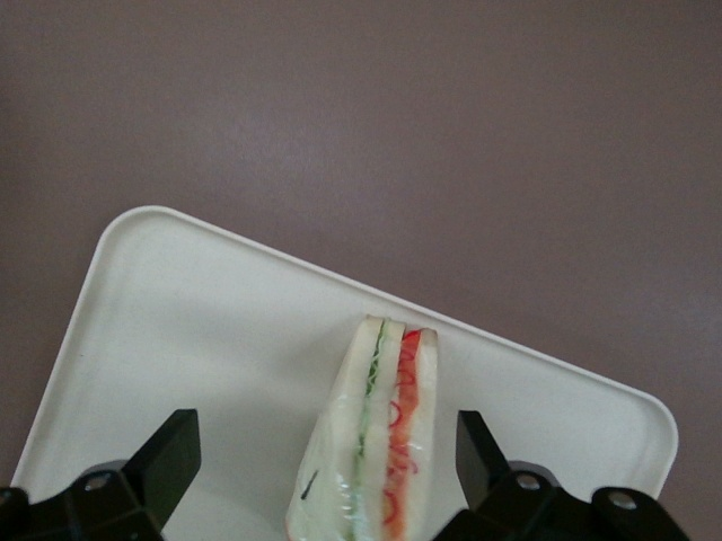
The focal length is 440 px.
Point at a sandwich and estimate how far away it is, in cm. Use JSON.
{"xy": [378, 441], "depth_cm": 20.0}
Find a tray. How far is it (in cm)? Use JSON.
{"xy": [204, 327], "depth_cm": 26.7}
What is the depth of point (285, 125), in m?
0.26
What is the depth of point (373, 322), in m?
0.26
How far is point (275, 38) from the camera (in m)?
0.26
